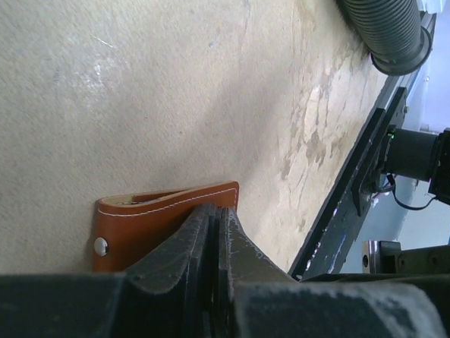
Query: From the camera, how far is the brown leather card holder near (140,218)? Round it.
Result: 12 centimeters
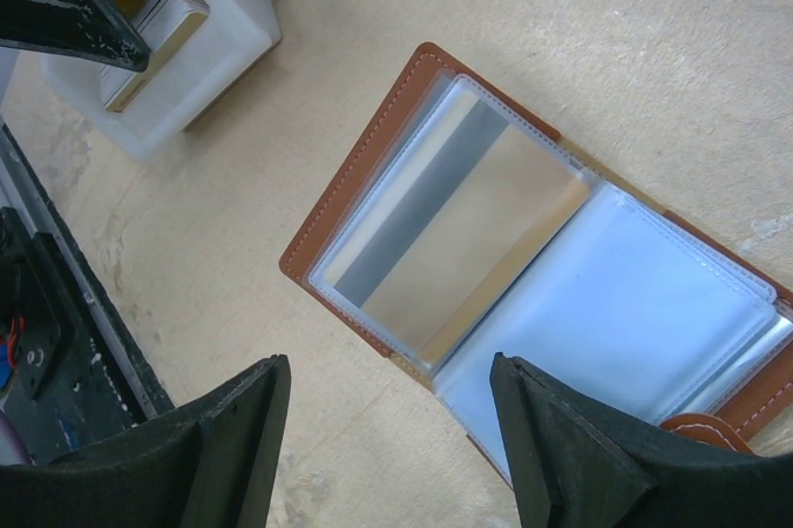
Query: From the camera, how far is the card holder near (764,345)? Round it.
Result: 13 centimeters
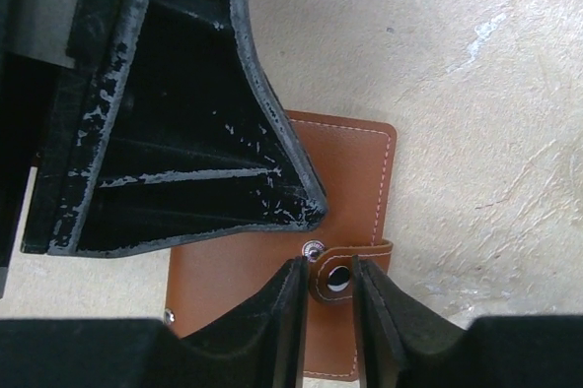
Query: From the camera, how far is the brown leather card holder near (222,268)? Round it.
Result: 17 centimeters
